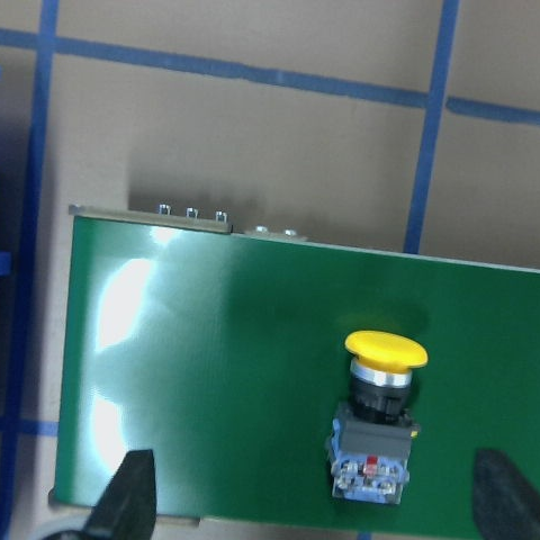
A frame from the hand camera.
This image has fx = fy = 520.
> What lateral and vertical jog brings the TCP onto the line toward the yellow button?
Right: 3.8 centimetres, then up: 0.7 centimetres.
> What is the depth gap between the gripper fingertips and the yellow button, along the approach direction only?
9.8 centimetres.
